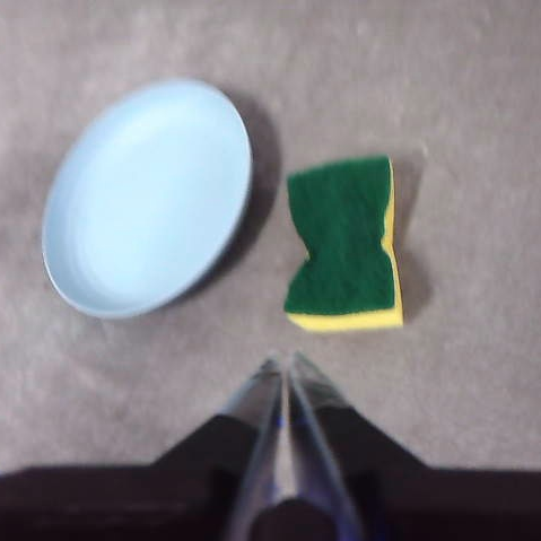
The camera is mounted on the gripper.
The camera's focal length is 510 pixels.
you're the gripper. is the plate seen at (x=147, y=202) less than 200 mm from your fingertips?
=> No
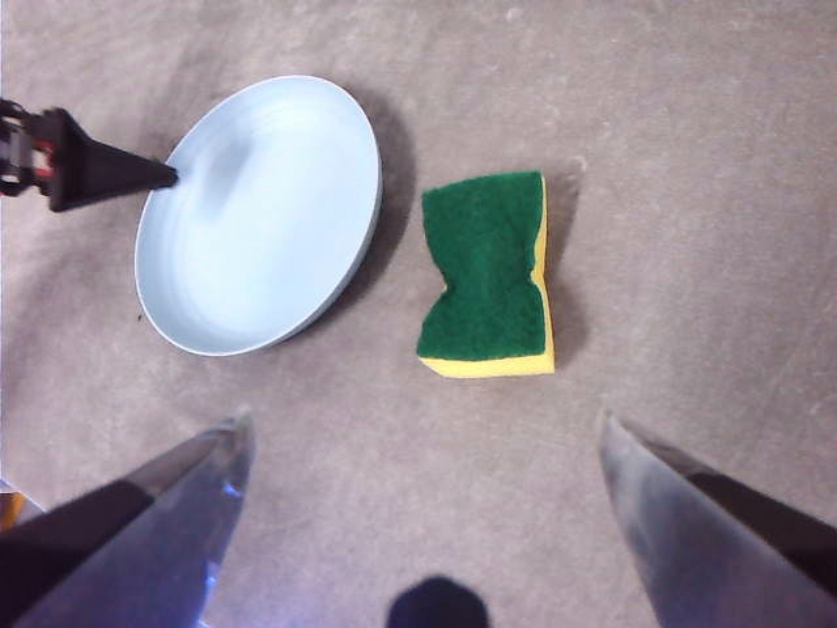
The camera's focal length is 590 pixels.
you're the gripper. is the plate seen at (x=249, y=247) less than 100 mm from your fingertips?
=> No
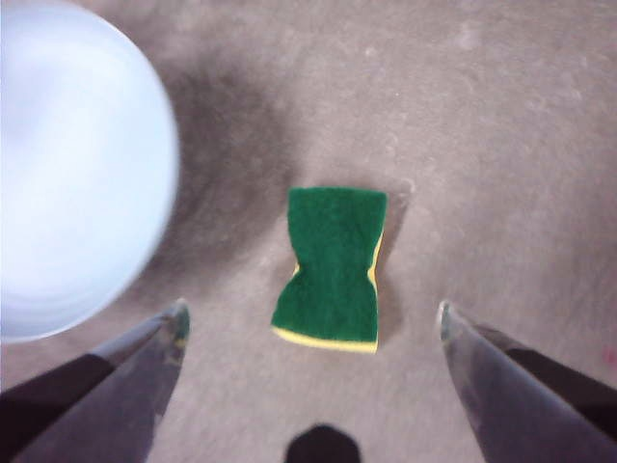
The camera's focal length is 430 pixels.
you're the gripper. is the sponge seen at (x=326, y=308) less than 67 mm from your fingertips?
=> No
